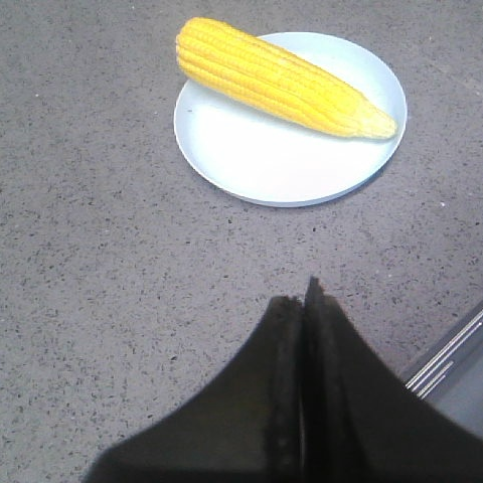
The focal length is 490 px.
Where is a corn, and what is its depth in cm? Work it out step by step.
Pixel: (234, 62)
Edge pixels: (176, 37), (394, 133)
Span in the image = √((394 − 176)² + (133 − 37)²) = 238 px
Physical span ≈ 18.2 cm
Depth = focal length × physical span ÷ span in the image = 490 × 18.2 ÷ 238 = 37.5 cm
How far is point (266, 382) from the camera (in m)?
0.079
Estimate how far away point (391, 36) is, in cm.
46.7
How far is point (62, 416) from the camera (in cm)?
28.8
